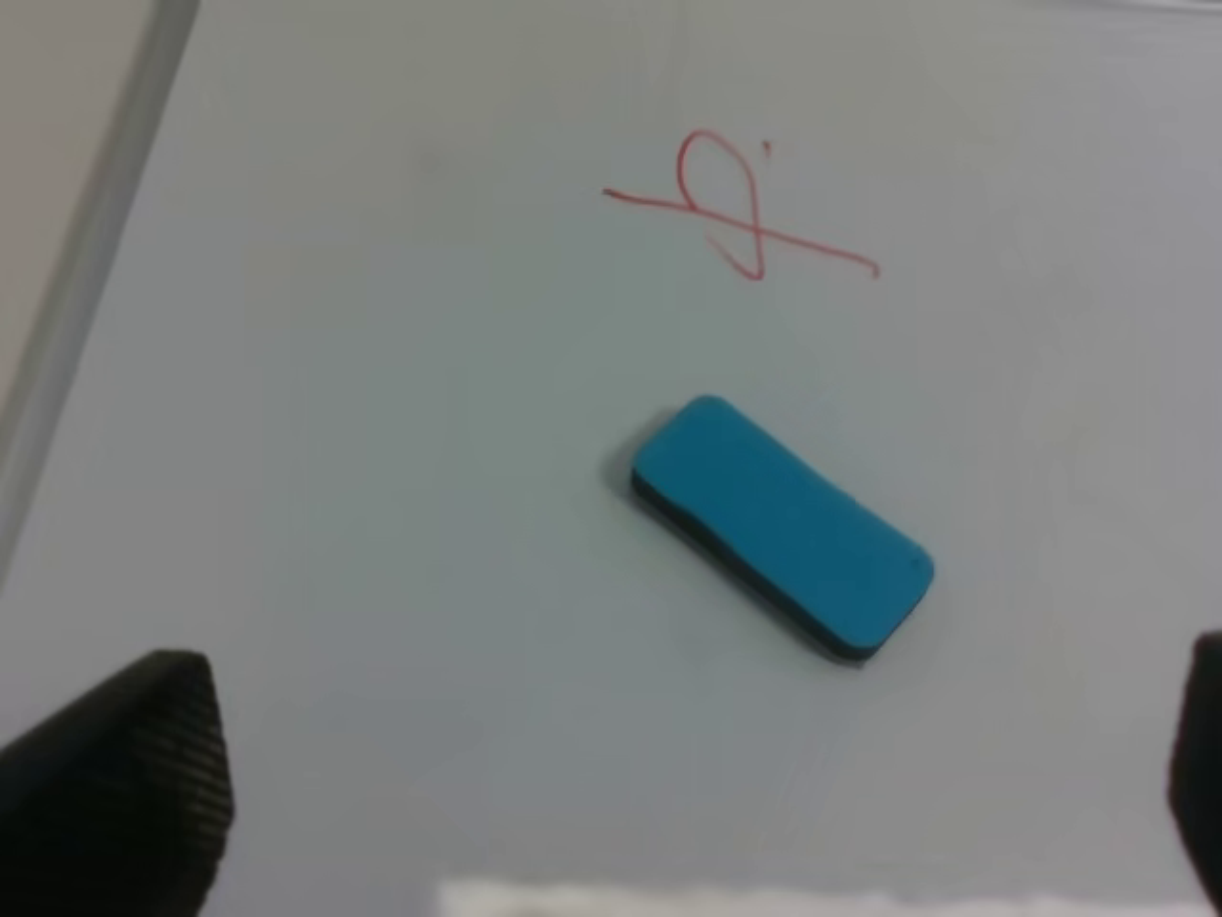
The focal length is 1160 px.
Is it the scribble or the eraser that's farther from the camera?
Measured from the camera, the farther of the scribble and the eraser is the scribble.
